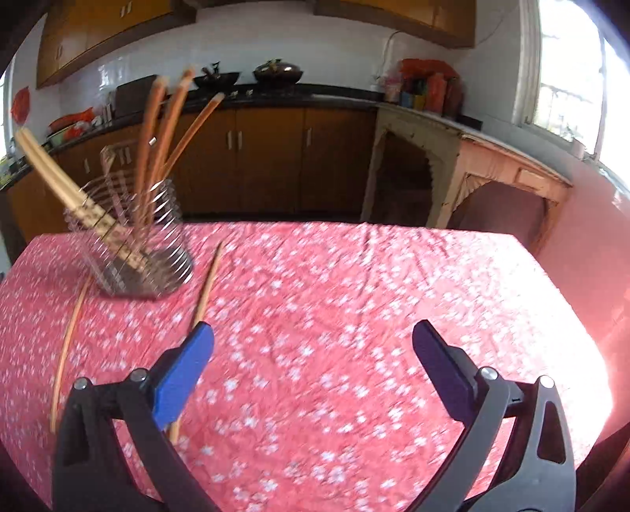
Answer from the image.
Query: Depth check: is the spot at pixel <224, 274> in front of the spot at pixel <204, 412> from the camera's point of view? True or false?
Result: False.
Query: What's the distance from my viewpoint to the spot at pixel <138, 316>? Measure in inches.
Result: 8.6 inches or so.
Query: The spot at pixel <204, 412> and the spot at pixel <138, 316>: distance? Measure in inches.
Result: Approximately 5.5 inches.
